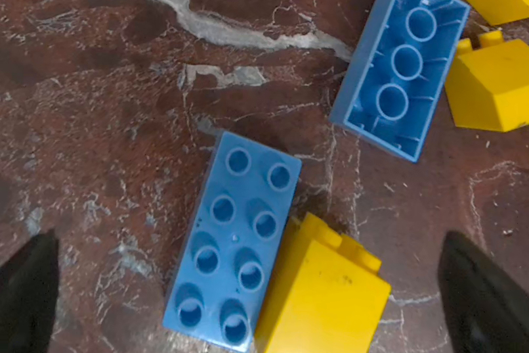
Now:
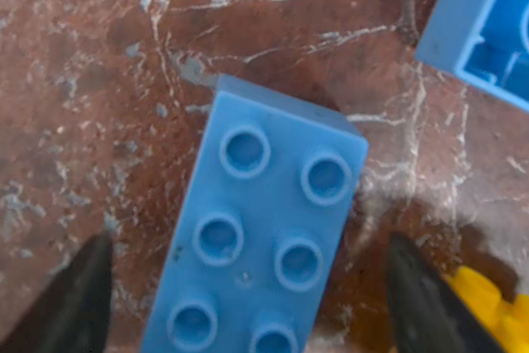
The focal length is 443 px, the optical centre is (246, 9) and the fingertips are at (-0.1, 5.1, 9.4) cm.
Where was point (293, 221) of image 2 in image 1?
[263, 201]
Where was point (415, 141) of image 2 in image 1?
[331, 171]
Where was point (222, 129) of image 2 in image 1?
[227, 150]
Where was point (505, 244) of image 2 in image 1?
[385, 237]
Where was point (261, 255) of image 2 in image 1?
[246, 220]
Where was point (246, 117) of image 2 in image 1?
[239, 144]
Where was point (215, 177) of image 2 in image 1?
[222, 175]
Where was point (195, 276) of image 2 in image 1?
[210, 232]
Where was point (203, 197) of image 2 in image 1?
[215, 187]
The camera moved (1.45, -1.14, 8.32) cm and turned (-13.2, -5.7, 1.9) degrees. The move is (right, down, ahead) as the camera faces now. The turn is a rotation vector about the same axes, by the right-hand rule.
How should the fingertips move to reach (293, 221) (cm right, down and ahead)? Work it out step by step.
Same point in image 1: (263, 201)
Lens distortion: small
Corrected for the turn = (263, 201) rotated by (13.2, 5.7, -1.9) degrees = (309, 89)
Shift in y = 89 - 221 = -132 px
Pixels from centre = 89 - 9 = 80 px
Depth = (focal length * move down - pixels from centre * move ahead) / shift = (443 * (-1.14) - 80 * 8.32) / (-132) = (-505.02 - 665.6) / (-132) = -1170.62 / (-132) = 8.9 cm
Right of the camera: about 0.9 cm
Down from the camera: about 4.0 cm
From the fingertips = (right, down, depth) - fingertips = (0.9, 4.0, 8.9) - (-0.1, 5.1, 9.4) = (1.0, -1.1, -0.5) cm
Between the fingers? maybe
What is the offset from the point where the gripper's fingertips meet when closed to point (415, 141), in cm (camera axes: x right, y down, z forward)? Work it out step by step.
Same point in image 1: (331, 171)
Lens distortion: small, but non-square pixels can throw off triangulation
Estimated depth: about 10.8 cm
Right of the camera: about 4.1 cm
Down from the camera: about 3.0 cm
From the fingertips = (right, down, depth) - fingertips = (4.1, 3.0, 10.8) - (-0.1, 5.1, 9.4) = (4.2, -2.1, 1.4) cm
Between the fingers? no
